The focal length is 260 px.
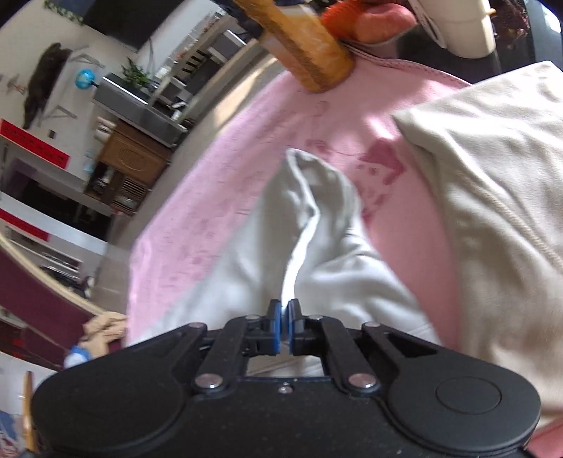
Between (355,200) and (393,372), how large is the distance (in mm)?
172

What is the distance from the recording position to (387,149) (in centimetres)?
21.6

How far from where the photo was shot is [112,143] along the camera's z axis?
5.656 ft

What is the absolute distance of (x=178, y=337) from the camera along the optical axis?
0.08 metres

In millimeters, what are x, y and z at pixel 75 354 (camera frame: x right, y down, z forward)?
(-450, 237, 382)

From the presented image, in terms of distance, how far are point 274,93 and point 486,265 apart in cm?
42.2

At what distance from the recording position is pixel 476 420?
3.4 centimetres

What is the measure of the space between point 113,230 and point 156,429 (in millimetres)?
3914

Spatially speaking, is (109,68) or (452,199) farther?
(109,68)

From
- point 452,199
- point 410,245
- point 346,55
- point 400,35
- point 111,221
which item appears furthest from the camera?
point 111,221

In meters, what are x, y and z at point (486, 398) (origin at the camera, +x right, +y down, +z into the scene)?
(0.047, 0.036, 0.039)

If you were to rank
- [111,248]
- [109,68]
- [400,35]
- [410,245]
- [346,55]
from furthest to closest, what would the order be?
[111,248] > [109,68] > [346,55] > [400,35] > [410,245]

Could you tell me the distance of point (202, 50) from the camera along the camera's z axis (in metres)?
1.59

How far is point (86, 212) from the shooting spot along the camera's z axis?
3.36 m

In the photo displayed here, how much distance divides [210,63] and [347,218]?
7.141ft

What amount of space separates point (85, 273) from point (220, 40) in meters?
3.69

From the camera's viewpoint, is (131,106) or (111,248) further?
(111,248)

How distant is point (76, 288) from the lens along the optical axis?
3.18m

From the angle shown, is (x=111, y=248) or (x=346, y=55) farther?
(x=111, y=248)

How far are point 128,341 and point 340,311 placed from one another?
1.652 ft

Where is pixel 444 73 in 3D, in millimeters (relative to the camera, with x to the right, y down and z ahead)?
(164, -177, 192)

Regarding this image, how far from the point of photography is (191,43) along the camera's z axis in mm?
1522

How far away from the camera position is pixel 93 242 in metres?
3.04
